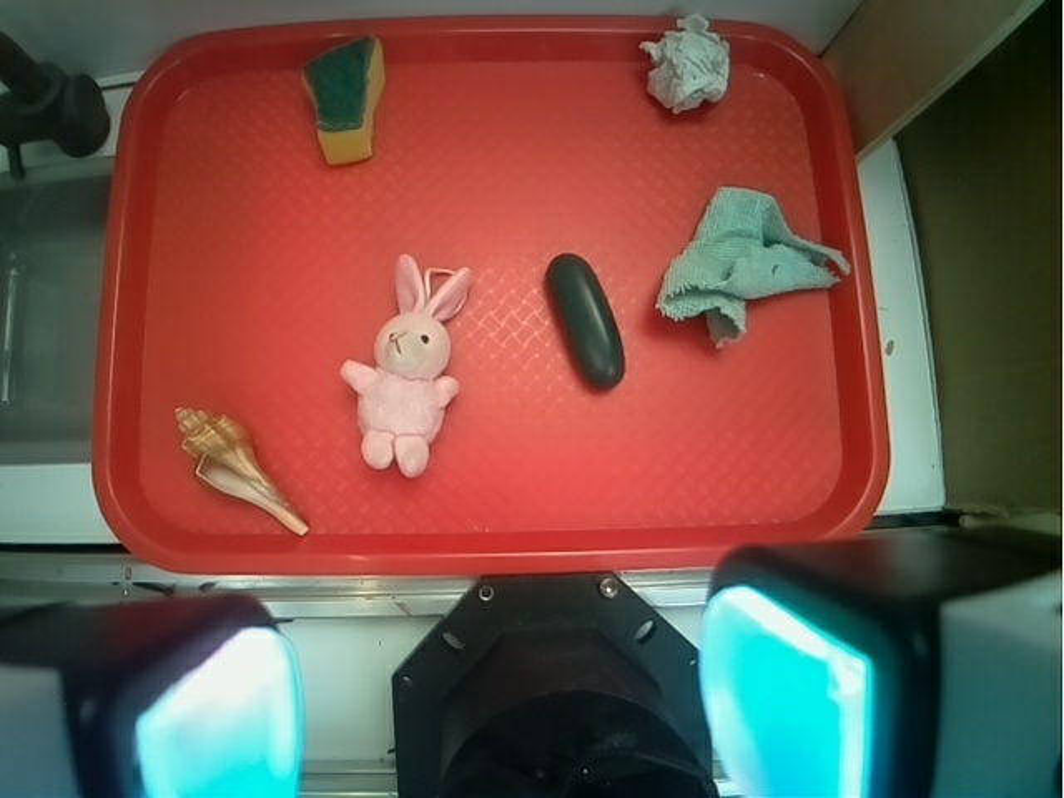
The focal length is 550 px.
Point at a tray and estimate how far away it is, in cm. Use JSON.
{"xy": [117, 333], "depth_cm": 29.3}
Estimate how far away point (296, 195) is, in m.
0.316
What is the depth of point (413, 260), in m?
0.293
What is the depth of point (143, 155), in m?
0.311
